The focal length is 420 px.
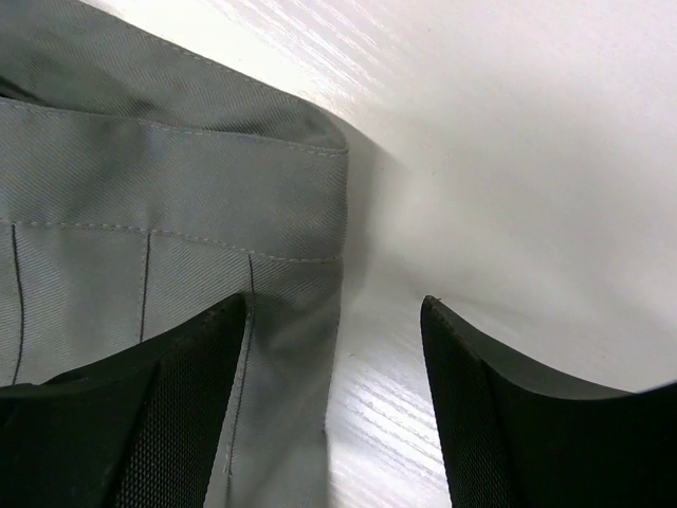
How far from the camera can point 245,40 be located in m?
0.143

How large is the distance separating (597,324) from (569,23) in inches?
4.13

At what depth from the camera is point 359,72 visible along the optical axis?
142 millimetres

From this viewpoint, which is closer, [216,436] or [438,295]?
[216,436]

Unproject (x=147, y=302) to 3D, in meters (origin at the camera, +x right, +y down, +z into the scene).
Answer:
(-0.075, 0.019, 0.155)

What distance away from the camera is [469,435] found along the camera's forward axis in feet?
0.290

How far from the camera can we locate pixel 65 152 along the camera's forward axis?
14.2 cm

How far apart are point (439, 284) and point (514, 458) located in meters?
0.094

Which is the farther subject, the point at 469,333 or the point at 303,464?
the point at 303,464

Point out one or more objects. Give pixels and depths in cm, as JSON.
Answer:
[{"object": "waistband", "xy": [211, 180], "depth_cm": 14.4}]

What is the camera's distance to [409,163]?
147 millimetres

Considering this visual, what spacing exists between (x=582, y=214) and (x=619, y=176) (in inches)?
0.67

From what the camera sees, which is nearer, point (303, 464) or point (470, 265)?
point (470, 265)

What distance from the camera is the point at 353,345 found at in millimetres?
165

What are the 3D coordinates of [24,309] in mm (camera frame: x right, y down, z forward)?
(-124, 22, 157)

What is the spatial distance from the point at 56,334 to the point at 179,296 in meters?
0.055

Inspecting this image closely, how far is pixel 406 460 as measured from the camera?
0.574ft

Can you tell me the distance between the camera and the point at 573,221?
0.146 m
